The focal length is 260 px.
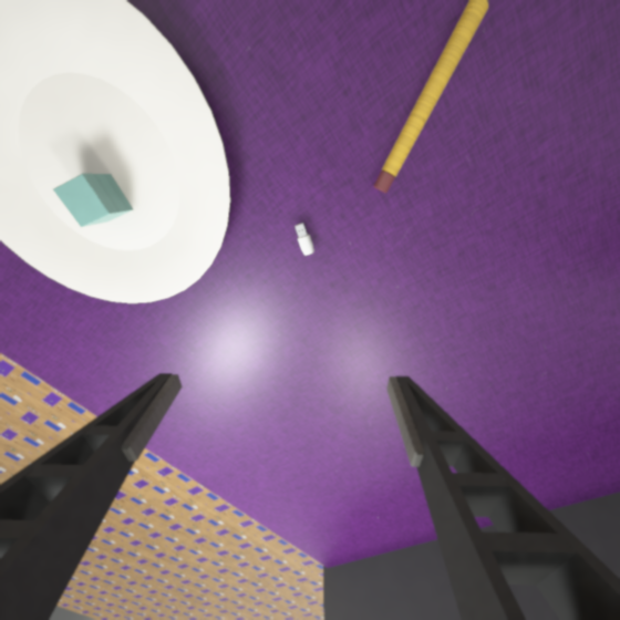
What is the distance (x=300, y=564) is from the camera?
200.4 cm

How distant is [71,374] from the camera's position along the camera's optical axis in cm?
36.2

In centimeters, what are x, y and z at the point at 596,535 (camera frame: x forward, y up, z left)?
(42.1, -37.2, -47.2)

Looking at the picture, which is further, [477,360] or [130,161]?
[477,360]

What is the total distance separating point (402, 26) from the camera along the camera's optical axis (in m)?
0.190

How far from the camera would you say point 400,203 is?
245 mm

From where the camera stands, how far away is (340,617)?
539 millimetres

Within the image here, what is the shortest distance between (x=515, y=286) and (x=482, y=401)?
0.567 ft

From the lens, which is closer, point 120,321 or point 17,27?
point 17,27

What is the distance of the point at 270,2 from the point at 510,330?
15.11 inches

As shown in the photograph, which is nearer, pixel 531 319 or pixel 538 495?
pixel 531 319

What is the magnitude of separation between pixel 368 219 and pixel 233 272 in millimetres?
154

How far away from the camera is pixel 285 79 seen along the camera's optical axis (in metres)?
0.206

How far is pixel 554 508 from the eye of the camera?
469 millimetres

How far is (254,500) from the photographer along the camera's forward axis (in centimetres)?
49.5

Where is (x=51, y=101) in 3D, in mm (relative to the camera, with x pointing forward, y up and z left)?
(215, 176, 218)

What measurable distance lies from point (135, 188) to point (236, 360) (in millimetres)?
217

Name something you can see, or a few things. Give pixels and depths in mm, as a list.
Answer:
- marker (432, 91): 195 mm
- plug (305, 239): 251 mm
- block (93, 198): 218 mm
- plate (119, 125): 221 mm
